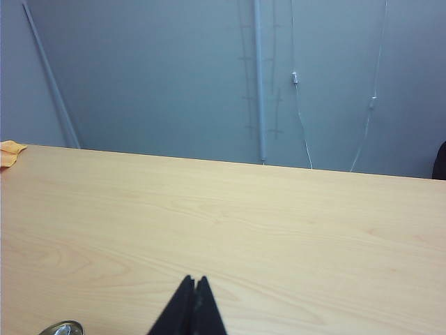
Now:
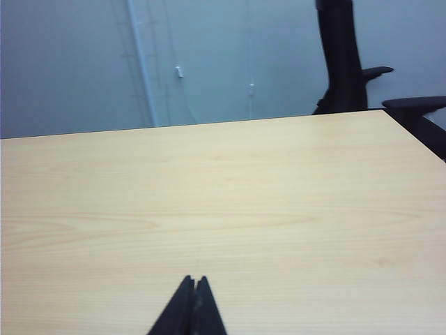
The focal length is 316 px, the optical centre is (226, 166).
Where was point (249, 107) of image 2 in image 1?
[365, 120]
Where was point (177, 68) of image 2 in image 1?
[294, 73]
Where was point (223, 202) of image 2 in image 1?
[393, 306]
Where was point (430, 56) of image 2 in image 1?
out of view
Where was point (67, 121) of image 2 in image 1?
[181, 115]
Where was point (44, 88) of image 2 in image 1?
[167, 83]
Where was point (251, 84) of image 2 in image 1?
[374, 96]
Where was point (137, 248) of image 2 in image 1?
out of view
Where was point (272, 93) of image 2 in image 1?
[396, 109]
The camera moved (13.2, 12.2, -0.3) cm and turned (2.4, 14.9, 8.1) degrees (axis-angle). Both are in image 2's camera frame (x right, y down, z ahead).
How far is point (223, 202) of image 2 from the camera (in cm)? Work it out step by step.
In image 1: (393, 306)
Lens distortion: small
Without the rotation = (393, 306) rotated by (-2.4, -14.9, -8.1) degrees = (318, 290)
Parallax in x = 318 - 223 = 95 px
Pixels from centre = 318 - 226 = 92 px
Depth = (focal length · move right - pixels from centre · move ahead) / parallax = (316 · 13.2 - 92 · (-0.3)) / 95 = (4171.2 - (-27.6)) / 95 = 4198.8 / 95 = 44.2 cm
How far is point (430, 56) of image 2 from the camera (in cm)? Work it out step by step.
In image 1: out of view, so can't triangulate
Estimated depth ≈ 184.7 cm
